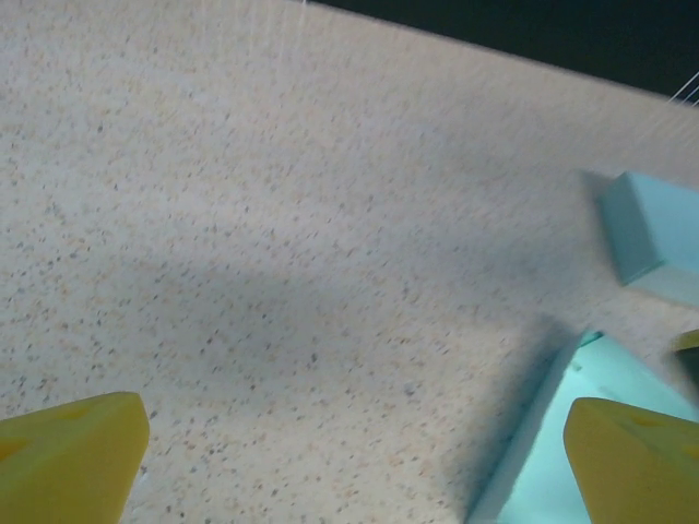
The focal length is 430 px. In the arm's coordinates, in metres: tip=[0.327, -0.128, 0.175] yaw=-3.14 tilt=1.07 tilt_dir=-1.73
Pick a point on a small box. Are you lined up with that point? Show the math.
Small box: pixel (649, 213)
Going straight down, the gripper lands at: (270, 485)
Error right in the picture ≈ 0.292 m
Error up in the picture ≈ 0.212 m
Picture right, in the arm's axes = (cos(yaw), sin(yaw)) = (cos(-3.14), sin(-3.14)) = (-1.000, -0.002)
Picture up, in the arm's axes = (-sin(yaw), cos(yaw)) = (0.002, -1.000)
Move = error right * picture right + error up * picture up = 0.292 * (-1.000, -0.002) + 0.212 * (0.002, -1.000) = (-0.292, -0.213) m
Target = tip + move = (0.327, -0.128) + (-0.292, -0.213) = (0.035, -0.341) m
Distance to move = sqrt((-0.292)^2 + (-0.213)^2) = 0.361 m
Lined up (within 0.02 m)? 0.361 >= 0.02, so no
